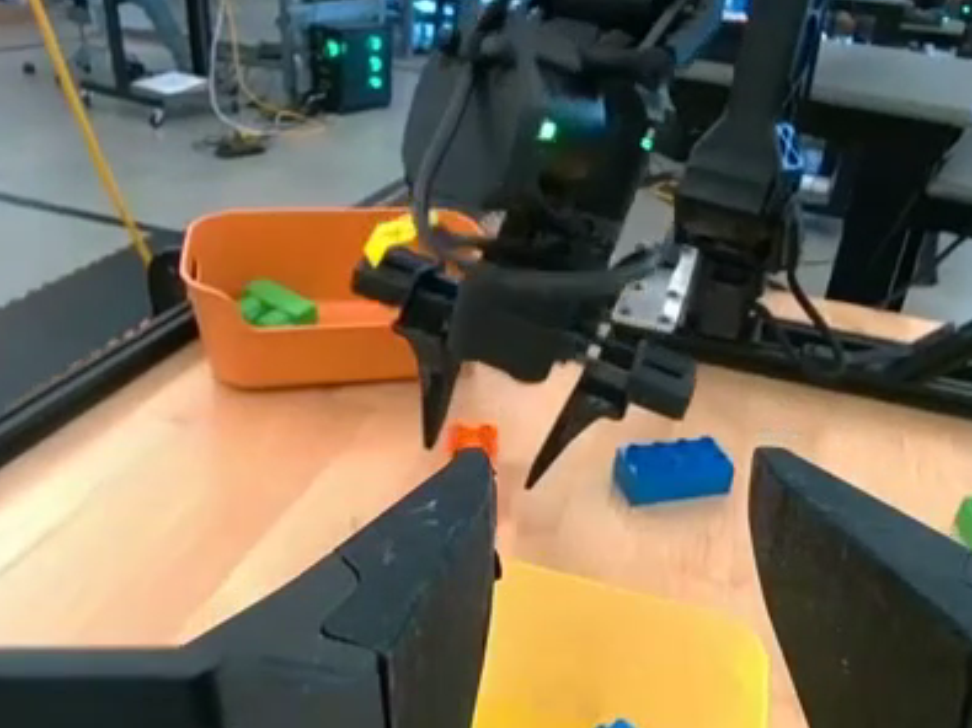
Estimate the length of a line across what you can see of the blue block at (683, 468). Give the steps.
Physical span: about 6.8 cm
Opposite edges: (616, 478), (728, 462)
Apparent span = sqrt((728 - 616)^2 + (478 - 462)^2) = 113 px
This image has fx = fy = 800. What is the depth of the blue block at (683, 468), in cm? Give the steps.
Depth = focal length * physical span / apparent span = 800 * 6.8 / 113 = 48.1 cm
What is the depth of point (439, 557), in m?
0.07
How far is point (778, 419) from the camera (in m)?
0.55
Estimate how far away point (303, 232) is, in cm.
59.1
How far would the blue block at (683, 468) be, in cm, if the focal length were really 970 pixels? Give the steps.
Depth = focal length * physical span / apparent span = 970 * 6.8 / 113 = 58.4 cm
